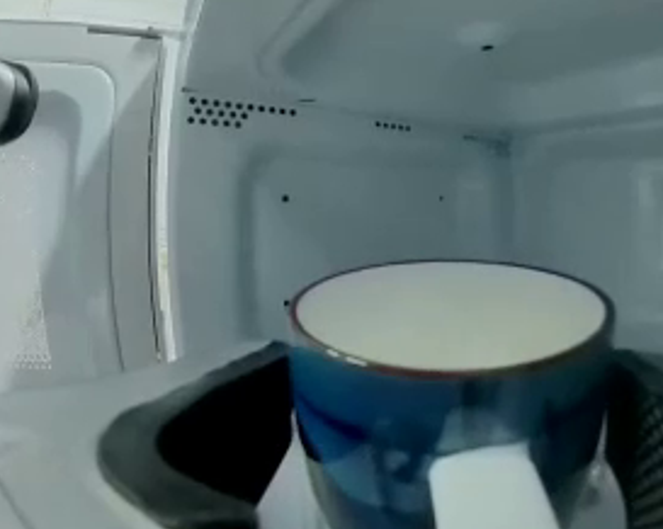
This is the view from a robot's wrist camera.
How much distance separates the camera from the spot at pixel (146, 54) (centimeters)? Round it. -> 18
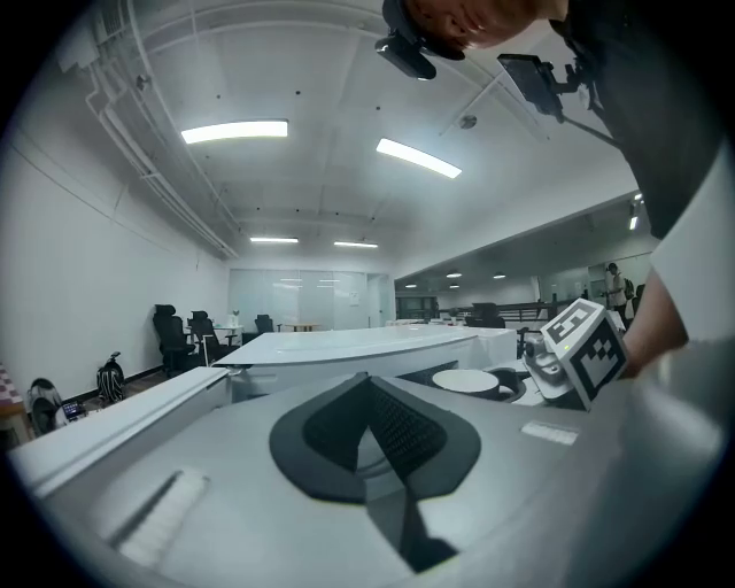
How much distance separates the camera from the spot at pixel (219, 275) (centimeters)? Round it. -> 436
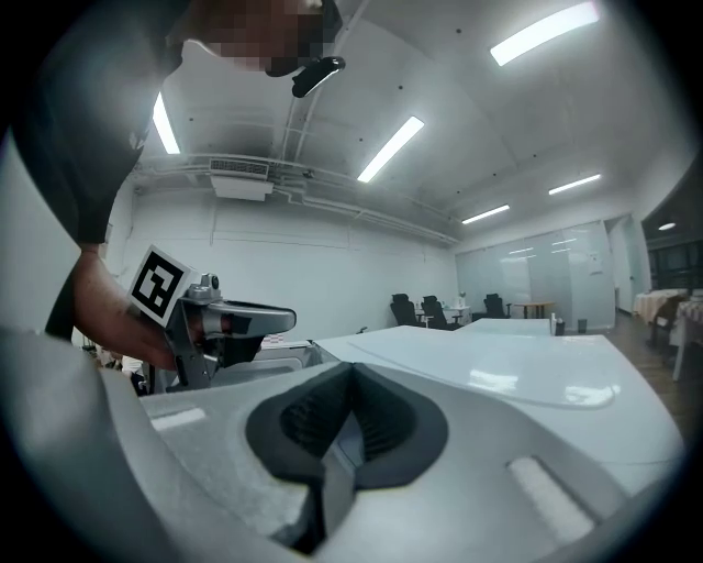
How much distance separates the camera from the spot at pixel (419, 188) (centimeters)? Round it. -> 399
